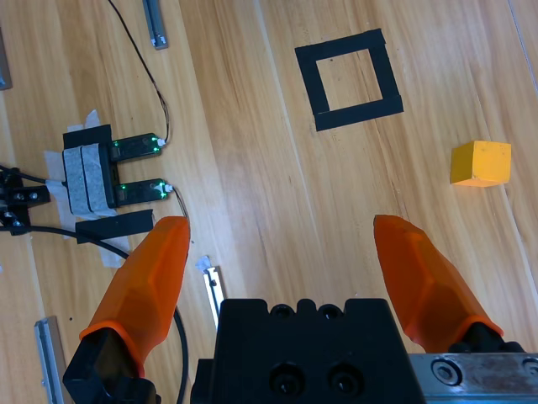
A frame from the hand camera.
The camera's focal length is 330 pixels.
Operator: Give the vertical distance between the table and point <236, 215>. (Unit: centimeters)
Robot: It's 0.0 centimeters up.
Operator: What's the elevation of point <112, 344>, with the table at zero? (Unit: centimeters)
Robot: Its height is 28.3 centimeters.
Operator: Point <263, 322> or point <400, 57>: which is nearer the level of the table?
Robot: It's point <400, 57>.
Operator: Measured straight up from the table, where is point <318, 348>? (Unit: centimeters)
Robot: It's 29.4 centimeters up.
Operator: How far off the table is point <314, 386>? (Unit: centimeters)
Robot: Its height is 30.1 centimeters.
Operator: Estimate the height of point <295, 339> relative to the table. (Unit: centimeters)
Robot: It's 29.2 centimeters up.
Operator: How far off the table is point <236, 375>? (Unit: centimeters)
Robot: Its height is 29.9 centimeters.
